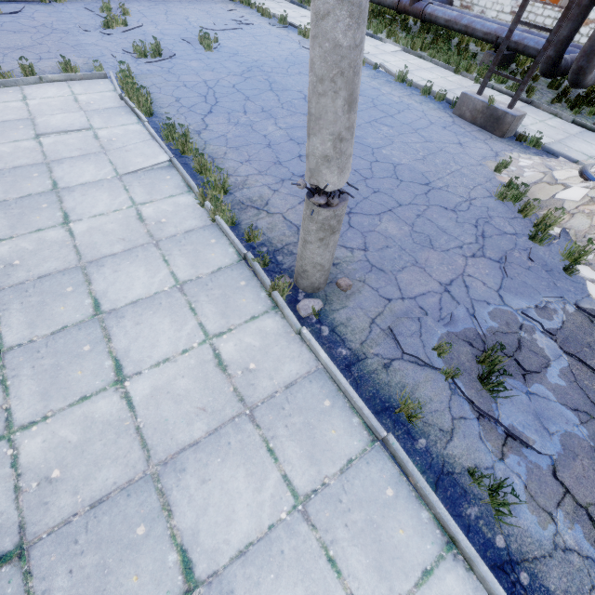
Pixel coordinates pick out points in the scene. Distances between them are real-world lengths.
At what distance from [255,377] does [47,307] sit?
276cm

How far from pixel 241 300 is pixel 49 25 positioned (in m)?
14.0

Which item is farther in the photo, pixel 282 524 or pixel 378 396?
pixel 378 396

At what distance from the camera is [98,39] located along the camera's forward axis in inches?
396

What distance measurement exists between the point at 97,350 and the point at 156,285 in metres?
1.08

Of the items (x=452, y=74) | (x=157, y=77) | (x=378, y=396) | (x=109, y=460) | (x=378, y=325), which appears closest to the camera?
(x=109, y=460)

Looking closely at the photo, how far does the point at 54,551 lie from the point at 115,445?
2.63ft

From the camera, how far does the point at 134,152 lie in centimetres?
595

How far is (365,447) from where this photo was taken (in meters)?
3.08

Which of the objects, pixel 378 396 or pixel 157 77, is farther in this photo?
pixel 157 77

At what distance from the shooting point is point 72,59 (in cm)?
873

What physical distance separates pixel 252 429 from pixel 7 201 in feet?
17.7

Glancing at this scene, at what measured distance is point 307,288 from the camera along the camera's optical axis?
13.8 ft

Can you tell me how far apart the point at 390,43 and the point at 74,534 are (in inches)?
723

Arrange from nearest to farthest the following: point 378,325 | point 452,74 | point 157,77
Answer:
point 378,325 → point 157,77 → point 452,74

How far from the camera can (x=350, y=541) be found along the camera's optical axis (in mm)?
2602

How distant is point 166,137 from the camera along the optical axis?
6.33m

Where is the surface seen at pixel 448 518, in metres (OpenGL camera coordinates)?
(1.35, -1.97, -2.66)

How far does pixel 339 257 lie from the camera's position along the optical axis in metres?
4.75

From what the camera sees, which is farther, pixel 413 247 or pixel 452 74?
pixel 452 74

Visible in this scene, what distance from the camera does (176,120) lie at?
23.2ft

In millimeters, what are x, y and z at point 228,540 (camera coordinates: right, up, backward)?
(-588, -2065, -2527)

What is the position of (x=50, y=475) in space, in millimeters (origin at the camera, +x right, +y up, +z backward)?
(-2223, -1604, -2680)
